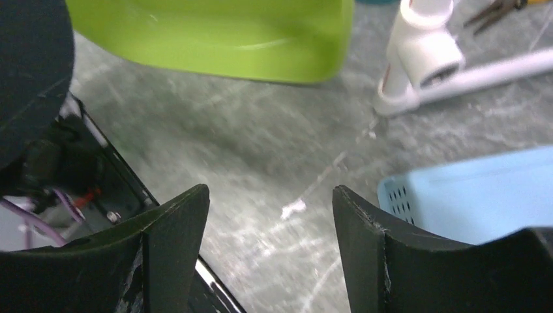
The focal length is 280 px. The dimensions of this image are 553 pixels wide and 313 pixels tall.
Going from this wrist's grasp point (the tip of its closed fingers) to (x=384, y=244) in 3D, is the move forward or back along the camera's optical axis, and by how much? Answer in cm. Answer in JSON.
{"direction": "back", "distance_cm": 7.4}

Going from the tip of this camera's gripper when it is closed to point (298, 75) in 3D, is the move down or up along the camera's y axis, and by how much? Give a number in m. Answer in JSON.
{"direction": "up", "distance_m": 0.122}

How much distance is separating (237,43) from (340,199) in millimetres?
321

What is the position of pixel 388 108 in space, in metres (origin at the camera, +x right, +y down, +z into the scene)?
(0.123, -0.053, 0.322)

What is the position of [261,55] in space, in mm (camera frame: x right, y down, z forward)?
(-27, -134, 380)

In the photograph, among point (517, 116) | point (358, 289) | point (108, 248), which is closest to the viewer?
point (108, 248)

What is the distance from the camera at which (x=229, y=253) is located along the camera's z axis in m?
0.34

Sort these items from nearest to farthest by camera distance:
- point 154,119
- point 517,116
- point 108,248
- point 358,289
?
point 108,248 < point 358,289 < point 517,116 < point 154,119

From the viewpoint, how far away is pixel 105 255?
0.207ft

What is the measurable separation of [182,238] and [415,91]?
299 millimetres

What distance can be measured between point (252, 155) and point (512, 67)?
32.1 cm

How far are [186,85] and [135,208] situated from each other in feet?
0.60

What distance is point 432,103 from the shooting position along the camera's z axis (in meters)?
0.35

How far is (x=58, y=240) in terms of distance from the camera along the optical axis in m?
0.37

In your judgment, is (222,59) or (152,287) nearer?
(152,287)

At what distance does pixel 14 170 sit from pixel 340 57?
347mm

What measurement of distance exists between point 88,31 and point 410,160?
43.9 centimetres

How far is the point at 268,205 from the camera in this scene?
349 mm

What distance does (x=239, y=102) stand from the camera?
0.39 metres

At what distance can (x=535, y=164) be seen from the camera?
0.24 m

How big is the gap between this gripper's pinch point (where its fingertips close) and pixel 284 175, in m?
0.21

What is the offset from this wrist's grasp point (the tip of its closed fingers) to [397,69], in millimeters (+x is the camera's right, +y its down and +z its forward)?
(109, -95, 102)

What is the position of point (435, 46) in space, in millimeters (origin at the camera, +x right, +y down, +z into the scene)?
(107, -76, 196)

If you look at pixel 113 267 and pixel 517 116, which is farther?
pixel 517 116

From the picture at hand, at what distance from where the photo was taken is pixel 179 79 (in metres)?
0.42

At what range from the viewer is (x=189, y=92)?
0.41 metres

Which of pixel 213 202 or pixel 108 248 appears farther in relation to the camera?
pixel 213 202
